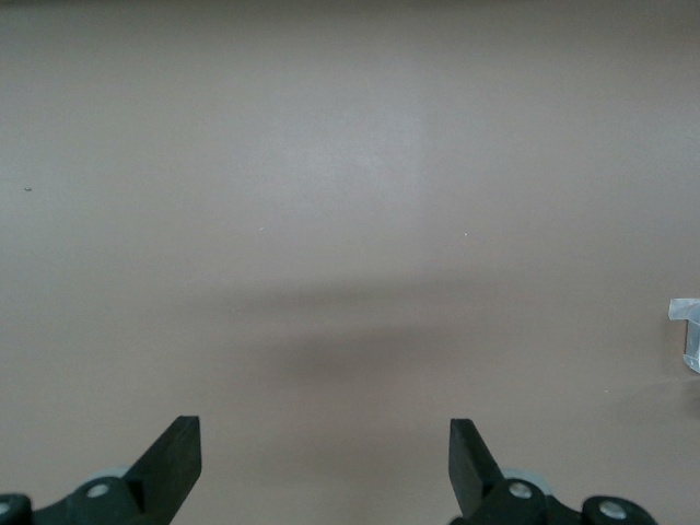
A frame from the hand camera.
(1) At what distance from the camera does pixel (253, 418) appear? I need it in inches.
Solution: 24 inches.
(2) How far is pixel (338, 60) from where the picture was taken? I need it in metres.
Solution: 0.54 metres.
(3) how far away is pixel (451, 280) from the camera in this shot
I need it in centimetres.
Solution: 58 centimetres.
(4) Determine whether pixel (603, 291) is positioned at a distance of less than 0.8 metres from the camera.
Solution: Yes.
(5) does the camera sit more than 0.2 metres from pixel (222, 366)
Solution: Yes.
